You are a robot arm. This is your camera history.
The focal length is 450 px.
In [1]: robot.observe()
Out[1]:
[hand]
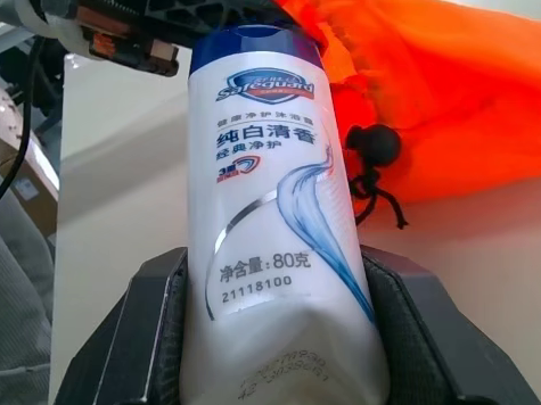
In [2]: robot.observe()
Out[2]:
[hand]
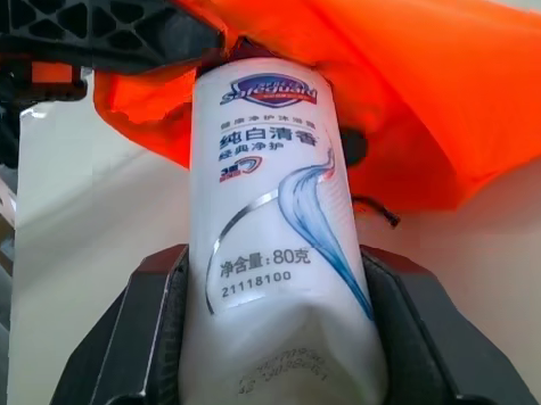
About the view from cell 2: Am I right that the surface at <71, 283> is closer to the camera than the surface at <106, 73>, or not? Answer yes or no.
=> no
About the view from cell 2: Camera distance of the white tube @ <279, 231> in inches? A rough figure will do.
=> 3
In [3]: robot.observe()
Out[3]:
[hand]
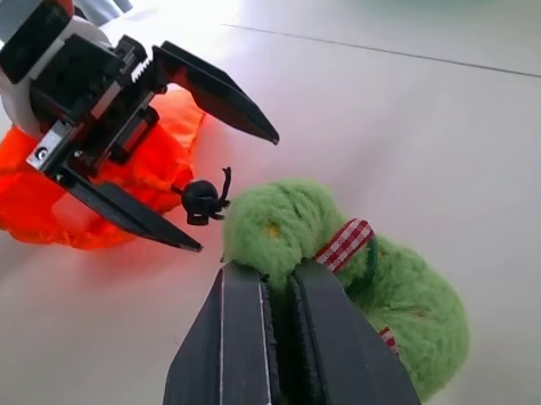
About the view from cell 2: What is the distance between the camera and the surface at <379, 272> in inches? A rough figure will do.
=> 3
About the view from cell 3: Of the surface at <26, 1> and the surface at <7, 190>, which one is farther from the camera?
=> surface at <7, 190>
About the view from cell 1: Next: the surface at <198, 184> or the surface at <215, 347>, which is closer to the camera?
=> surface at <215, 347>
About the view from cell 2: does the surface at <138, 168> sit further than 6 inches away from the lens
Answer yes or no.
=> yes
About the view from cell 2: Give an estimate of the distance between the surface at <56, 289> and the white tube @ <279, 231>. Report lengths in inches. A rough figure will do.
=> 8
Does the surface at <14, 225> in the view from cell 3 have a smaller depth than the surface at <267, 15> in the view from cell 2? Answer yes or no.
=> no
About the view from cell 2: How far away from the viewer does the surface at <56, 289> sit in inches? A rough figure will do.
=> 9
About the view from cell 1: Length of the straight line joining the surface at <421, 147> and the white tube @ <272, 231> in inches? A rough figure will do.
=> 4
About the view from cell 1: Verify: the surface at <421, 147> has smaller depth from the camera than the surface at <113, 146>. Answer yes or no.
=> yes
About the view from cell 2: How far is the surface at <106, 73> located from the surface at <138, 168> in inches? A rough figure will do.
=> 6
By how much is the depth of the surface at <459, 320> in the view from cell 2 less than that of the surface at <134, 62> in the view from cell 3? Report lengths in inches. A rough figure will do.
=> 6
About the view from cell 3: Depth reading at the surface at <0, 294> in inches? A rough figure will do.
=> 10
